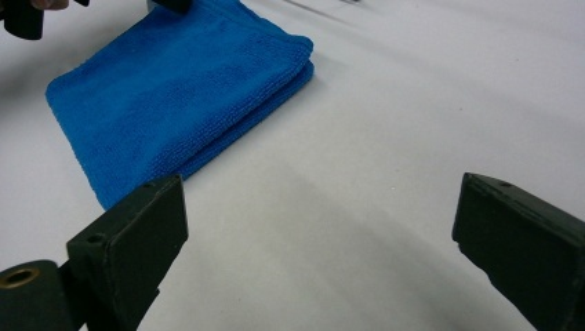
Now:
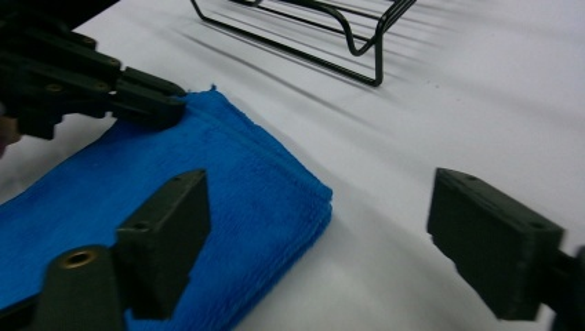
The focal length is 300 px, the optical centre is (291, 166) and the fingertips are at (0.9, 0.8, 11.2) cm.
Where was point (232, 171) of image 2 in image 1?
[242, 44]
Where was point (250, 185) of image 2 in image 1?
[255, 51]
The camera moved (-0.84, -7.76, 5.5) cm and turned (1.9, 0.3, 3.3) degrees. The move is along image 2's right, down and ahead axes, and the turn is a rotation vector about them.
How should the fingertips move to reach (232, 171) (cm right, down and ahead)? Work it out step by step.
In image 1: (242, 44)
Lens distortion: small
Corrected for the turn = (242, 44) rotated by (-1.9, -0.3, -3.3) degrees = (234, 58)
Shift in y = 58 - 171 = -113 px
Pixels from centre = 58 - 166 = -108 px
Depth = (focal length * move down - pixels from centre * move ahead) / shift = (300 * (-7.76) - (-108) * 5.5) / (-113) = (-2328 - (-594)) / (-113) = -1734 / (-113) = 15.3 cm
Right of the camera = (x - centre x) * depth / focal length = (232 - 291) * 15.3 / 300 = -3.0 cm
Down from the camera = (y - centre y) * depth / focal length = (171 - 166) * 15.3 / 300 = 0.3 cm
From the fingertips = (right, down, depth) - fingertips = (-3.0, 0.3, 15.3) - (0.9, 0.8, 11.2) = (-3.9, -0.5, 4.1) cm
If I closed now, would that point be between the fingertips? no
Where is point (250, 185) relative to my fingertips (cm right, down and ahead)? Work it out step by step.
In image 1: (255, 51)
Lens distortion: small
Corrected for the turn = (255, 51) rotated by (-1.9, -0.3, -3.3) degrees = (248, 64)
Shift in y = 64 - 185 = -121 px
Pixels from centre = 64 - 166 = -102 px
Depth = (focal length * move down - pixels from centre * move ahead) / shift = (300 * (-7.76) - (-102) * 5.5) / (-121) = (-2328 - (-561)) / (-121) = -1767 / (-121) = 14.6 cm
Right of the camera = (x - centre x) * depth / focal length = (250 - 291) * 14.6 / 300 = -2.0 cm
Down from the camera = (y - centre y) * depth / focal length = (185 - 166) * 14.6 / 300 = 0.9 cm
From the fingertips = (right, down, depth) - fingertips = (-2.0, 0.9, 14.6) - (0.9, 0.8, 11.2) = (-2.9, 0.1, 3.4) cm
If I closed now, would that point be between the fingertips? no
